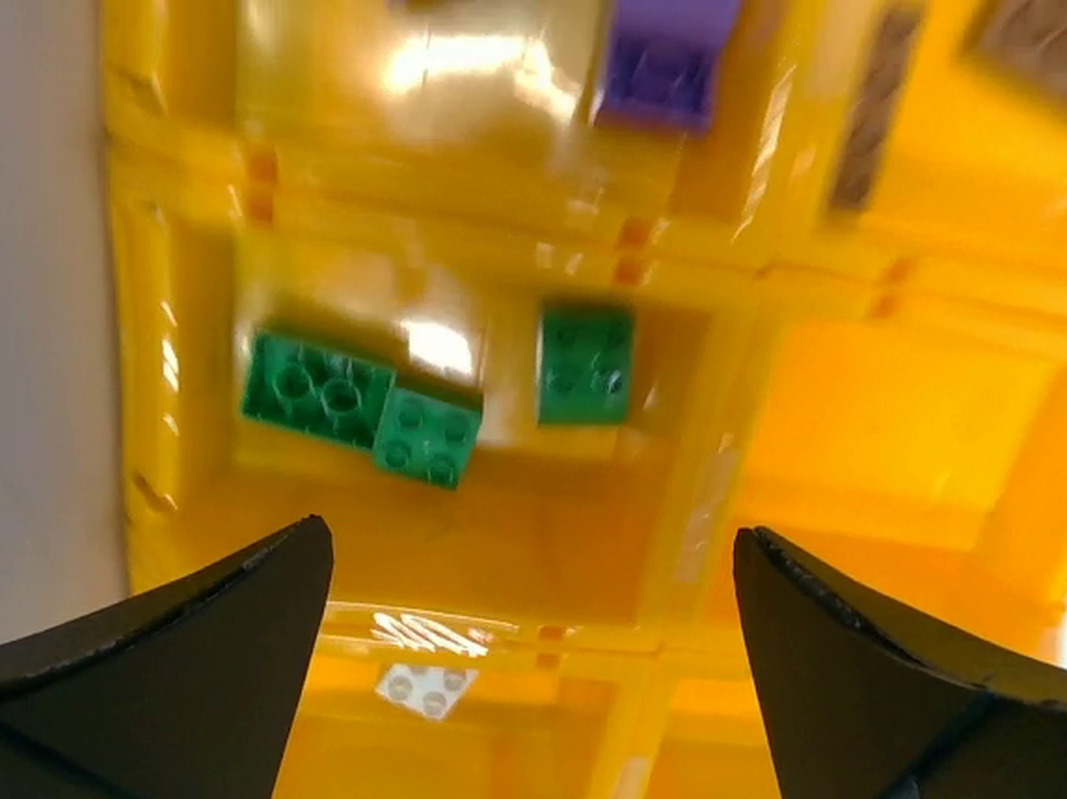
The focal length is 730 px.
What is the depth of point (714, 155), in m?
0.201
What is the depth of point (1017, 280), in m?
0.190
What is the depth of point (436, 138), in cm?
23.1
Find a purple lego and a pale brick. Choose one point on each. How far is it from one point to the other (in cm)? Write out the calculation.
Purple lego: pixel (665, 56), depth ≈ 20.2 cm
Pale brick: pixel (423, 688), depth ≈ 29.7 cm
Offset across the image ≈ 22.4 cm
Depth offset = 29.7 - 20.2 = 9.5 cm
Total distance = √(offset across the image² + depth offset²) = √(22.4² + 9.5²) = 24.3 cm
